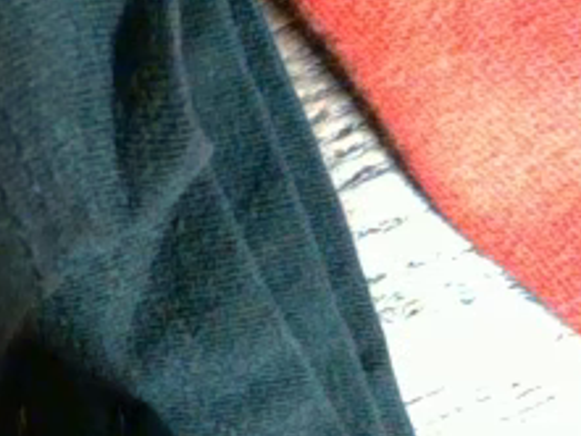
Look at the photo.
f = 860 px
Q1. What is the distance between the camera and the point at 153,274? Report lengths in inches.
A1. Approx. 3.5 inches

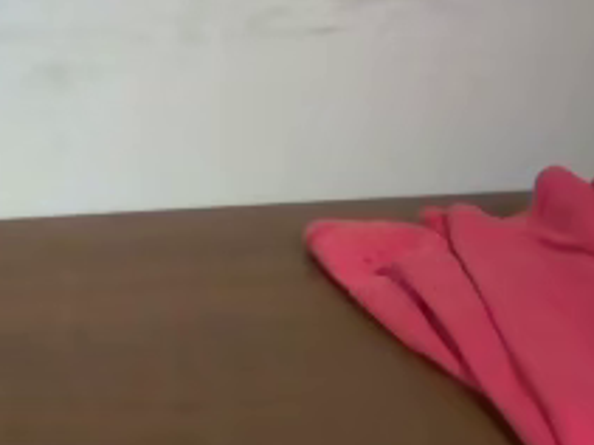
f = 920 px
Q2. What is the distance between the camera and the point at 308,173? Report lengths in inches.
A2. Approx. 24.9 inches

